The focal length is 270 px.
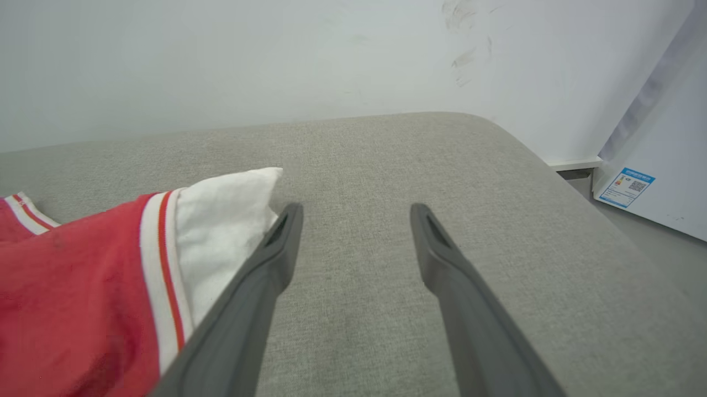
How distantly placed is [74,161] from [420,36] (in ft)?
1.849

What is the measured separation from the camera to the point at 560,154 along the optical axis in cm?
76.6

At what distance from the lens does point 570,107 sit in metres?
0.663

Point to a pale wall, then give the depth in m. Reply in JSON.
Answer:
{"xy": [276, 55], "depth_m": 0.488}

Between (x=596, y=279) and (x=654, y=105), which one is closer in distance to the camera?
(x=596, y=279)

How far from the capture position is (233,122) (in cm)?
55.7

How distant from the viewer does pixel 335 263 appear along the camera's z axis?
20.2 centimetres

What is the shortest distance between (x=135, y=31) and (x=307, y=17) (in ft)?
0.934

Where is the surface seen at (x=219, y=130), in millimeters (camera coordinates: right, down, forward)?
(-185, -92, 374)

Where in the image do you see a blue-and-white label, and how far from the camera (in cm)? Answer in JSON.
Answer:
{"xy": [632, 187], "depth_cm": 67.5}

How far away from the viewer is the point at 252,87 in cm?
51.8

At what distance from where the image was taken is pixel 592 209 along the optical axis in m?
0.268

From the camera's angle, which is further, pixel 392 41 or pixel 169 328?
pixel 392 41

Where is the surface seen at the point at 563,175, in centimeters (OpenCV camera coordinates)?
(66.0, -6.6, 82.9)

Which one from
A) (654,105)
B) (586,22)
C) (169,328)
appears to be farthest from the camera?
(654,105)

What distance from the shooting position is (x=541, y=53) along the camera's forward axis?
560mm

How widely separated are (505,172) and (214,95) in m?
0.517

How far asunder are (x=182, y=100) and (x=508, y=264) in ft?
1.946

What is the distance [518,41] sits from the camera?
0.538 meters
